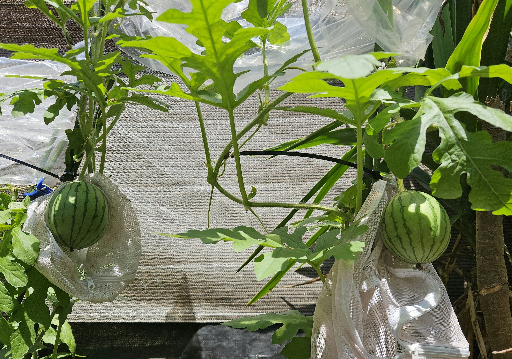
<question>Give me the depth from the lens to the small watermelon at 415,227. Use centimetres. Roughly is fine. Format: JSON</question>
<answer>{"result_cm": 65}</answer>
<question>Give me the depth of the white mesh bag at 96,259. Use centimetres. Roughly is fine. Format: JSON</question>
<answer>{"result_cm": 80}</answer>
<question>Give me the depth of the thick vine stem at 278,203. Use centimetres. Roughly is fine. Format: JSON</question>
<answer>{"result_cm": 72}</answer>
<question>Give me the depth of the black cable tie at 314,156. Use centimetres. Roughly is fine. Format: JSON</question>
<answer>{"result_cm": 81}</answer>
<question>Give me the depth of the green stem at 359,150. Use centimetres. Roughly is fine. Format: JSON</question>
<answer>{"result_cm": 67}</answer>
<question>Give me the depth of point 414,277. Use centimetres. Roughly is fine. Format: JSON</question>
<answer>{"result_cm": 71}</answer>
